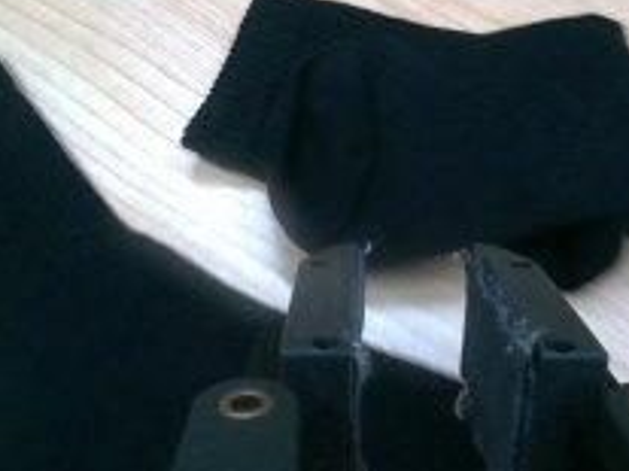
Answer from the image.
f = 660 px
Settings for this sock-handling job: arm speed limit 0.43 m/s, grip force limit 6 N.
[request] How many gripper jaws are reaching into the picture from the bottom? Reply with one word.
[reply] Two
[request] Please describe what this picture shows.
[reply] A dark gripper with worn inner edges is held open near a black sock lying on a pale wood-grain surface, with more black material on the left.
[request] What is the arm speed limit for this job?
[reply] The arm speed limit is 0.43 m/s.
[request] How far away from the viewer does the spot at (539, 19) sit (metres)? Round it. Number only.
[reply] 0.22
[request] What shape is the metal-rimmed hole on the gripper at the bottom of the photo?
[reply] The hole looks round.
